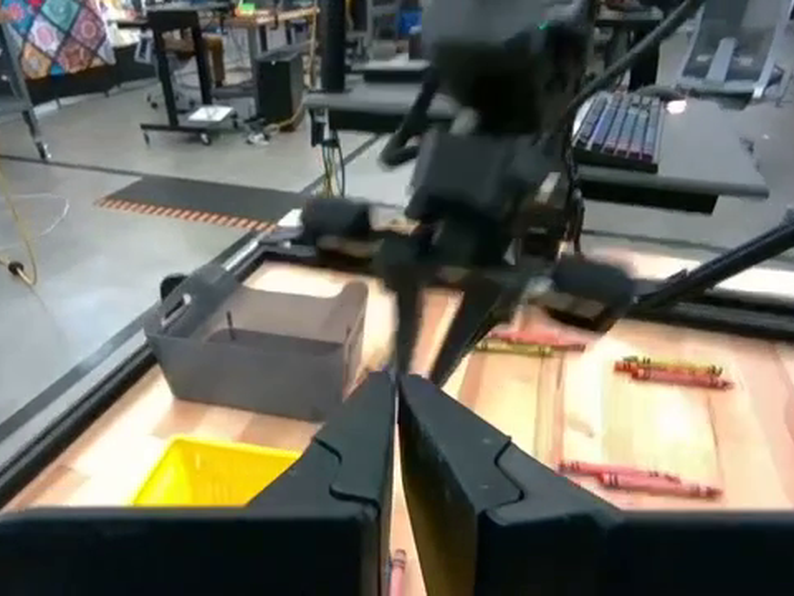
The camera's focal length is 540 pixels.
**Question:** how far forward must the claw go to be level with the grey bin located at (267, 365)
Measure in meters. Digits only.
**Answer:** 0.327

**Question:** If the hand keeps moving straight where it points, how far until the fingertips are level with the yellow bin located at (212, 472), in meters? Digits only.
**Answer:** 0.247

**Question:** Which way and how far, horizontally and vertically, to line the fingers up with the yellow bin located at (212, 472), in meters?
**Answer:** 0.115 to the left and 0.209 down

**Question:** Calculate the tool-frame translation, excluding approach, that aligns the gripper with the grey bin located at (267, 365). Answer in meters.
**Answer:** 0.082 to the left and 0.156 down

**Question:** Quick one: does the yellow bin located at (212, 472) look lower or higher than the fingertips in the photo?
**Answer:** lower

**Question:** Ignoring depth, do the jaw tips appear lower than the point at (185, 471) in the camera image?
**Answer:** no

